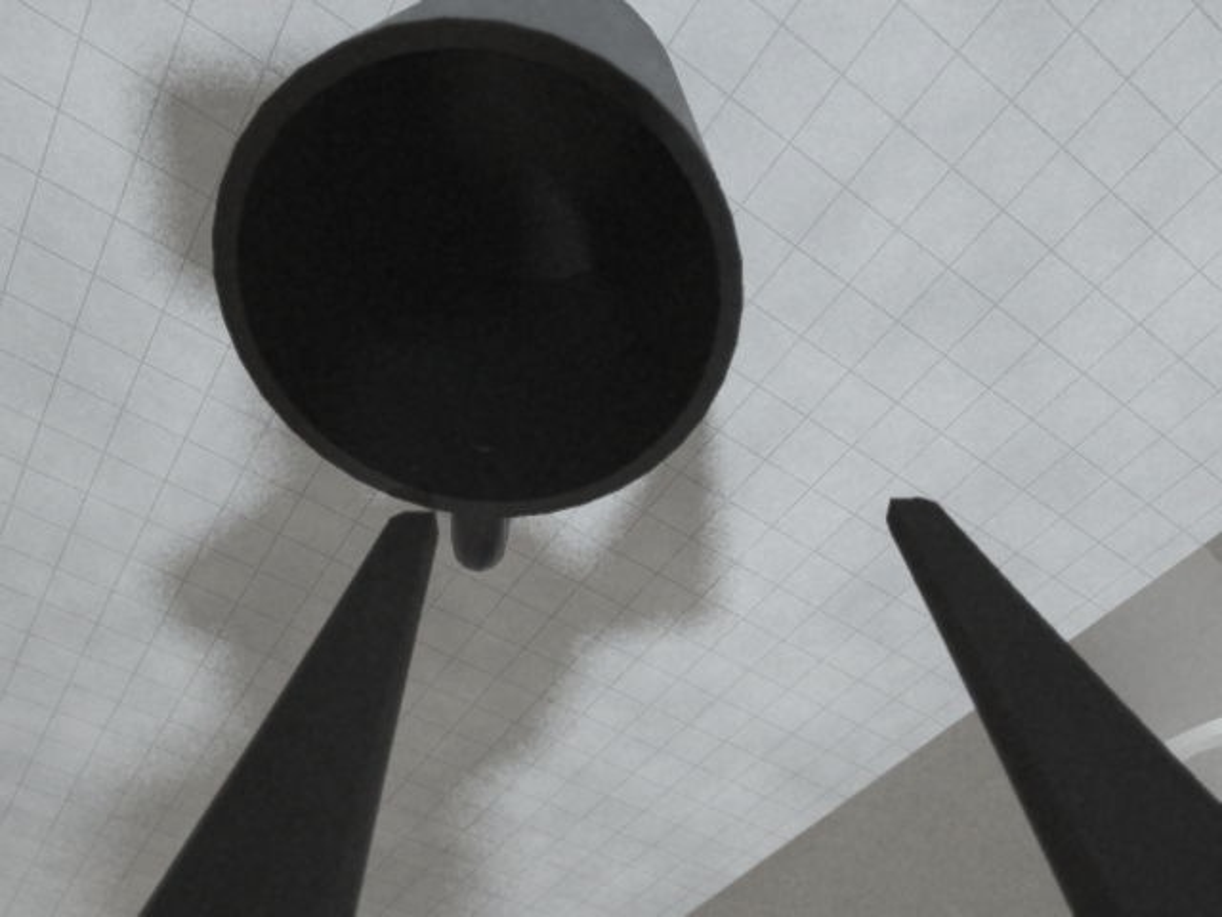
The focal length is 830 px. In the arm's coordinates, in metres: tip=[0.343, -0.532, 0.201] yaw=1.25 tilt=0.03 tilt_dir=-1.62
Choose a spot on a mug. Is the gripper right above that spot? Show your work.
Mug: at (482, 258)
Going straight down, the gripper lands at: (639, 250)
Gap right in the picture ≈ -0.038 m
Gap up in the picture ≈ -0.001 m
Picture right, in the arm's axes = (cos(yaw), sin(yaw)) = (cos(1.25), sin(1.25)) = (0.315, 0.949)
Picture up, in the arm's axes = (-sin(yaw), cos(yaw)) = (-0.949, 0.315)
Move = gap right · picture right + gap up · picture up = -0.038 · (0.315, 0.949) + (-0.001) · (-0.949, 0.315) = (-0.011, -0.036) m
New position = tip + move = (0.343, -0.532) + (-0.011, -0.036) = (0.332, -0.568) m
Length of the move = √((-0.011)² + (-0.036)²) = 0.038 m
Lined up (within 0.02 m)? 0.038 ≥ 0.02, so no
